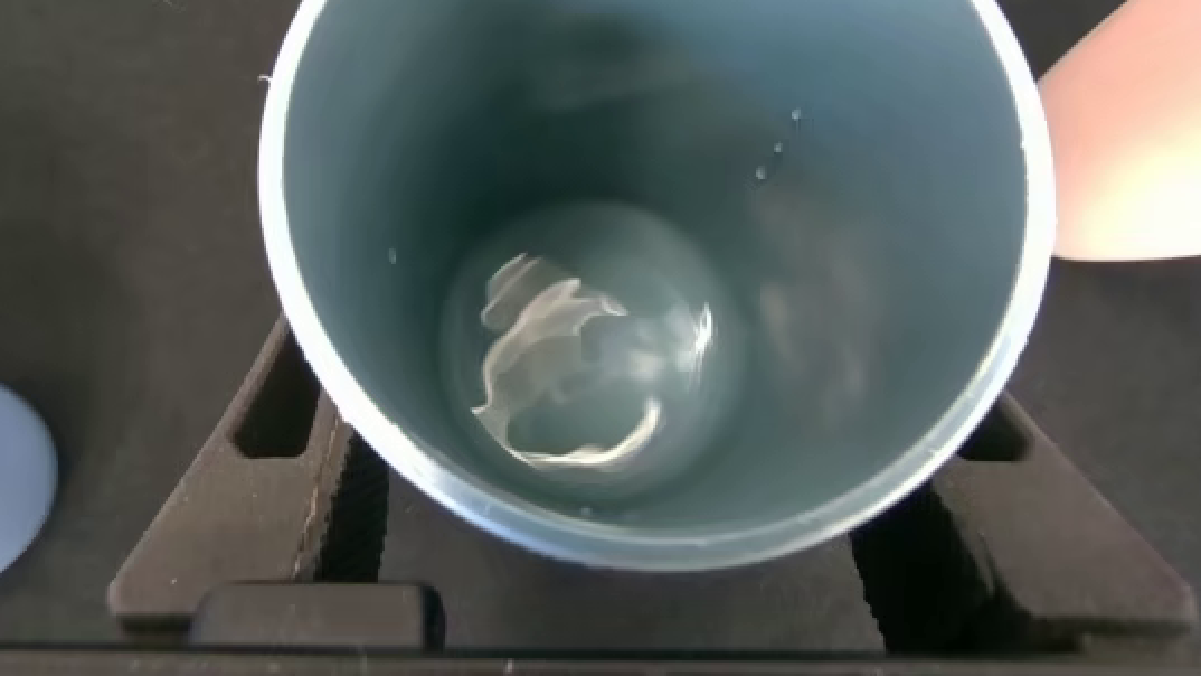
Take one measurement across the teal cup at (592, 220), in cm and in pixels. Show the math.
True size ≈ 7.4 cm
Edges: (262, 220), (1052, 220)
Apparent size = 1052 - 262 = 790 px
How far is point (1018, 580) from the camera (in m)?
0.068
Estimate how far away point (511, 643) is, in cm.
18.2
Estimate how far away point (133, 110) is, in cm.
20.9
